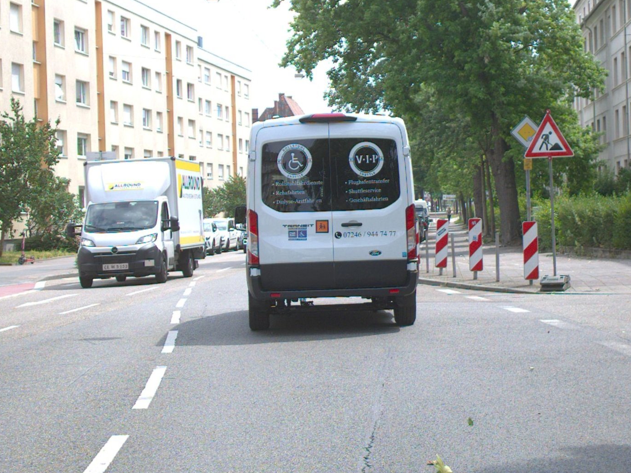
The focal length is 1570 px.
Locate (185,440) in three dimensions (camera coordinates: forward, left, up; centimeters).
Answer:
(1010, 84, -130)

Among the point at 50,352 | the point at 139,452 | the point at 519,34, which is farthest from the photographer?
the point at 519,34

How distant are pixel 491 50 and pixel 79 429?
43.0 metres

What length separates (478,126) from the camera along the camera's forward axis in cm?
6469

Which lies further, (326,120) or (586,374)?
(326,120)

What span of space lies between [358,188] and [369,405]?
5.94 meters

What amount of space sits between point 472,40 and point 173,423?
140ft

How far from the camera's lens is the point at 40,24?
73.5 meters

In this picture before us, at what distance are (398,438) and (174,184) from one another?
29.2 m

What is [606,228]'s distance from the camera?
1584 inches

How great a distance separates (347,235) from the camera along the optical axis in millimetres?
17387

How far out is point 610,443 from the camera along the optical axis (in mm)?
9829

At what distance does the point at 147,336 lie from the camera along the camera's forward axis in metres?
18.4

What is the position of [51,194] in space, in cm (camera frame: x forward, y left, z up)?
(6070, 1019, 160)

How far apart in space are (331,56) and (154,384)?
4553cm

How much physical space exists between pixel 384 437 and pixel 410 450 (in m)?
0.57

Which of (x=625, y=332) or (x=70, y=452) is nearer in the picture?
(x=70, y=452)

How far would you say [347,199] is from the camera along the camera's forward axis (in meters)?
17.4

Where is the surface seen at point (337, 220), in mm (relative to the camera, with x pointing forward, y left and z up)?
(17291, -238, 177)

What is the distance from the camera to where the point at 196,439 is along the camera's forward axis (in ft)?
33.2

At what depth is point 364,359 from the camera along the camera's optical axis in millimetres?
14985

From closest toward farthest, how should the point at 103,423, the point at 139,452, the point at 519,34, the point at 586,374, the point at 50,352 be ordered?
1. the point at 139,452
2. the point at 103,423
3. the point at 586,374
4. the point at 50,352
5. the point at 519,34
